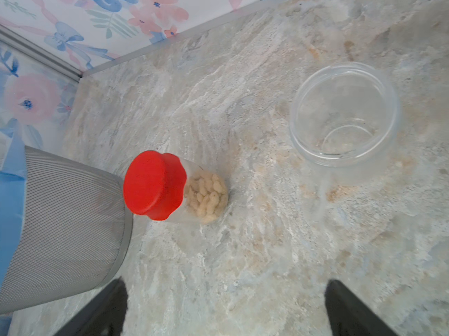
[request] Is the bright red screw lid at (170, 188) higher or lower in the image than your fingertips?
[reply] higher
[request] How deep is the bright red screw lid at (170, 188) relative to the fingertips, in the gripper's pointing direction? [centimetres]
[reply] 13.5
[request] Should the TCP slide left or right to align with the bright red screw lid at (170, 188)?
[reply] left
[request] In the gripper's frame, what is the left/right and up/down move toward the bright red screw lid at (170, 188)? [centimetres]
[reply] left 6.1 / down 4.0
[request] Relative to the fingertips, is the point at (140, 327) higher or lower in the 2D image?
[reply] lower
